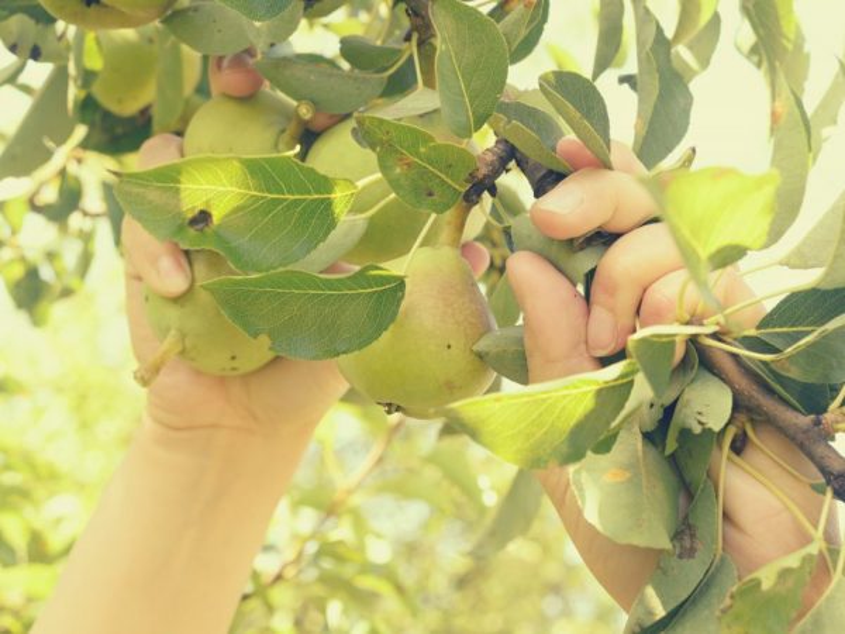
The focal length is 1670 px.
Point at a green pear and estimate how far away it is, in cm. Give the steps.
Location: (427, 340)
Edge pixels: (396, 409), (464, 259)
Apparent span = sqrt((464 - 396)**2 + (409 - 259)**2) = 165 px
Real span ~ 6.5 cm
Distance = focal length * real span / apparent span = 1670 * 6.5 / 165 = 65.8 cm
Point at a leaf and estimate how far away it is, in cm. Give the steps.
Location: (240, 206)
Edge pixels: (119, 197), (341, 214)
Apparent span = sqrt((341 - 119)**2 + (214 - 197)**2) = 223 px
Real span ~ 8.4 cm
Distance = focal length * real span / apparent span = 1670 * 8.4 / 223 = 62.9 cm
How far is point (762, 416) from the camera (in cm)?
61.6
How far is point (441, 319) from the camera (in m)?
0.664
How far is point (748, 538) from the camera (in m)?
0.619
